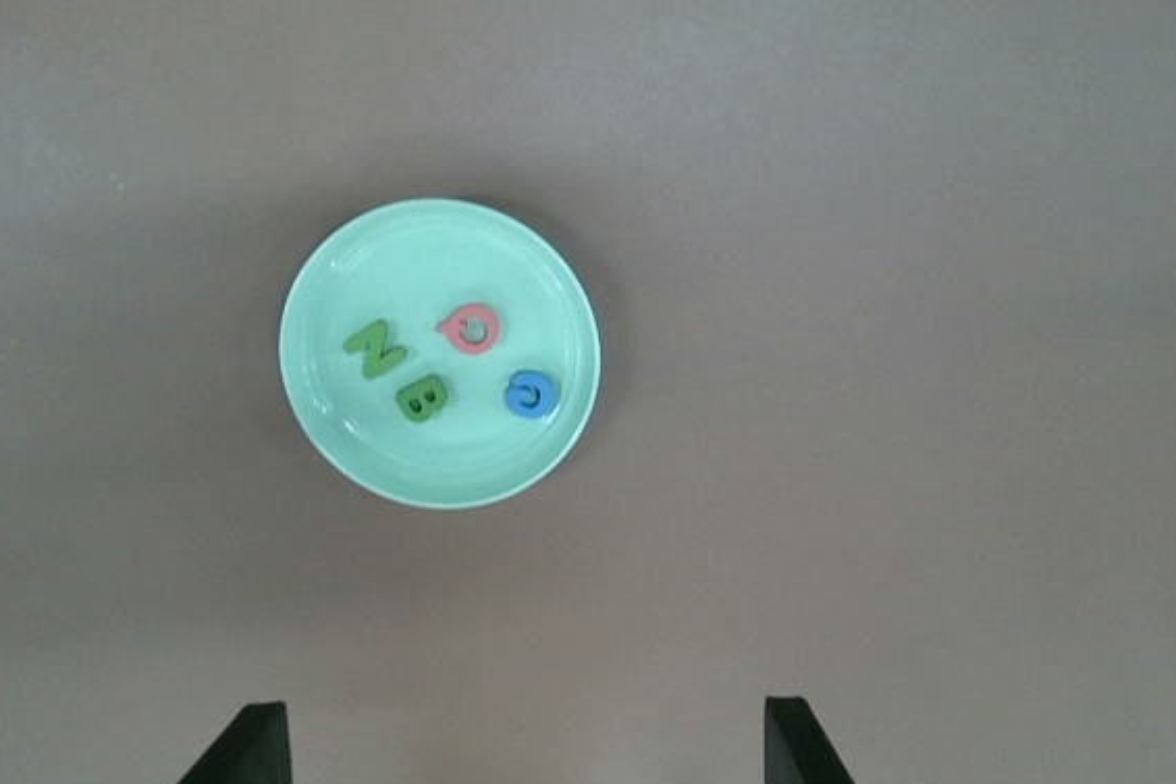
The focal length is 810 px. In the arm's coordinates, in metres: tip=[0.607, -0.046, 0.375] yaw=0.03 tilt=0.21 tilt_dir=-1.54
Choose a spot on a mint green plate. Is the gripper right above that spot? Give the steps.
Mint green plate: at (441, 260)
Spot straight below the gripper: (556, 327)
Gap right in the image ≈ -0.071 m
Gap up in the image ≈ 0.043 m
Image right, in the arm's axes = (cos(yaw), sin(yaw)) = (cos(0.03), sin(0.03)) = (1.000, 0.030)
Image up, in the arm's axes = (-sin(yaw), cos(yaw)) = (-0.030, 1.000)
Move = gap right * image right + gap up * image up = -0.071 * (1.000, 0.030) + 0.043 * (-0.030, 1.000) = (-0.072, 0.041) m
New position = tip + move = (0.607, -0.046) + (-0.072, 0.041) = (0.535, -0.005) m
Distance to move = sqrt((-0.072)^2 + 0.041^2) = 0.083 m
Lined up (within 0.02 m)? 0.083 >= 0.02, so no
